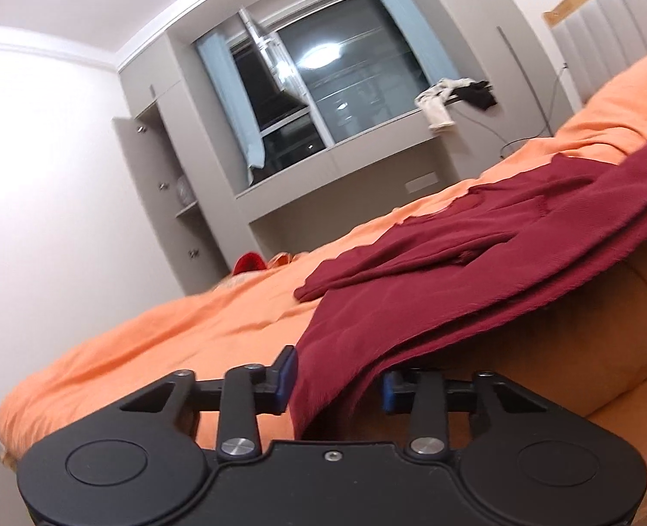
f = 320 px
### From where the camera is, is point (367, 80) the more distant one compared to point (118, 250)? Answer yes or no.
yes

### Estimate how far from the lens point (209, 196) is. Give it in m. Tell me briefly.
In this image, the depth of point (209, 196) is roughly 2.15m.

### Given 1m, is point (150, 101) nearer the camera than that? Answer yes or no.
no

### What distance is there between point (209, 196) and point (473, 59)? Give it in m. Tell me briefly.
Going straight from point (209, 196) to point (473, 59) covers 2.06m.

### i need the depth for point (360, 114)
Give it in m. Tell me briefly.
The z-distance from the camera to point (360, 114) is 2.63m.

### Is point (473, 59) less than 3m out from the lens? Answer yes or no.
yes

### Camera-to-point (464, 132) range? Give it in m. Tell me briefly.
Point (464, 132) has a depth from the camera of 1.75m.

